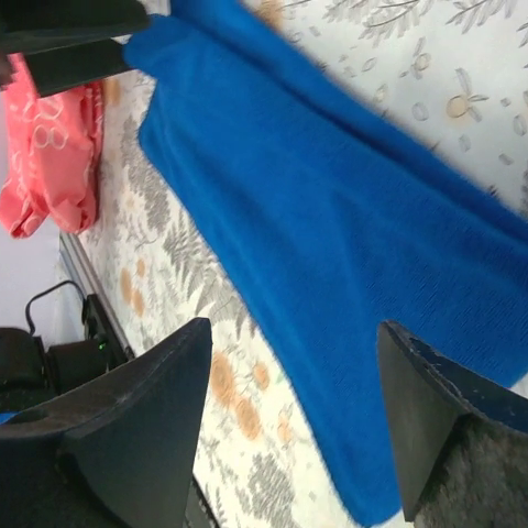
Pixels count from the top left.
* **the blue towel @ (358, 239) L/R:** right
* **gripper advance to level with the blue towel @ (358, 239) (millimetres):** 72
